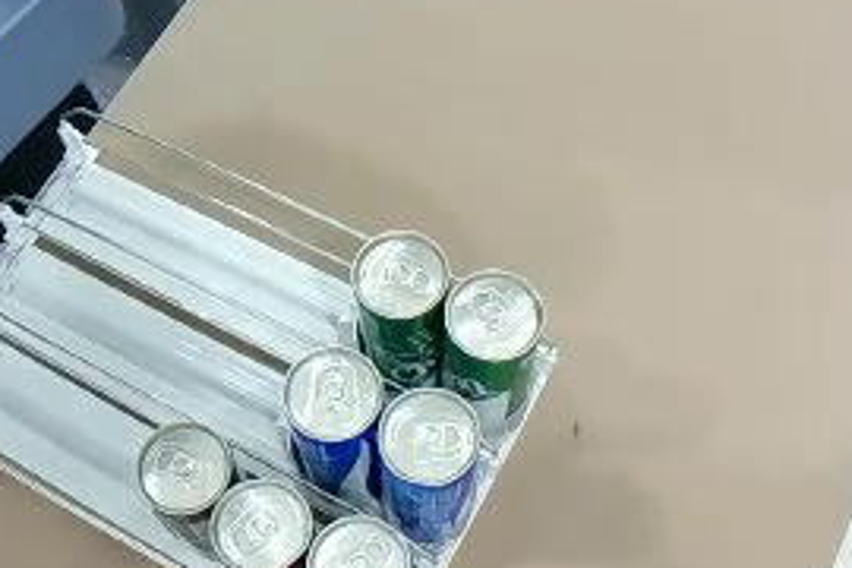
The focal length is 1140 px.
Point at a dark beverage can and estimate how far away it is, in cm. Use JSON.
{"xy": [424, 424], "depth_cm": 56.1}
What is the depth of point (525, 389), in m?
0.646
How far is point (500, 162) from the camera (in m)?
0.779
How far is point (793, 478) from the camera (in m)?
0.667
